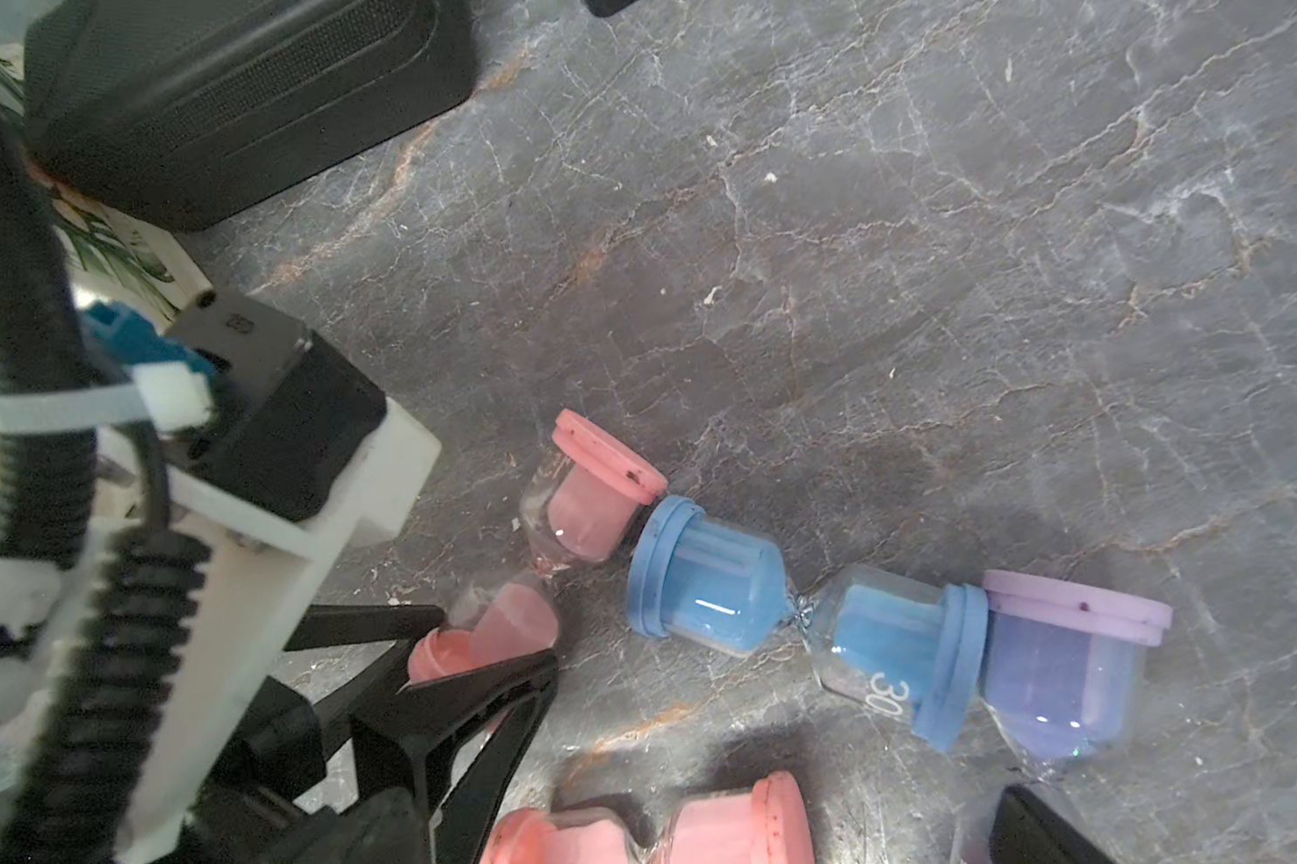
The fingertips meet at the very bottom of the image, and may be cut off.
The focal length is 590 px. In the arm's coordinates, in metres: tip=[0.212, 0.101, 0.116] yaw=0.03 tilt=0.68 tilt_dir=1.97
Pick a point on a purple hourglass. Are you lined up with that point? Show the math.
Purple hourglass: pixel (1065, 674)
Spot straight below the gripper: (802, 717)
Offset right in the picture ≈ 0.072 m
Offset up in the picture ≈ 0.020 m
Picture right, in the arm's axes = (cos(yaw), sin(yaw)) = (cos(0.03), sin(0.03)) = (1.000, 0.030)
Picture up, in the arm's axes = (-sin(yaw), cos(yaw)) = (-0.030, 1.000)
Move = offset right * picture right + offset up * picture up = 0.072 * (1.000, 0.030) + 0.020 * (-0.030, 1.000) = (0.071, 0.022) m
Goal = tip + move = (0.212, 0.101) + (0.071, 0.022) = (0.283, 0.123) m
Length of the move = sqrt(0.071^2 + 0.022^2) = 0.074 m
Lined up (within 0.02 m)? 0.074 >= 0.02, so no
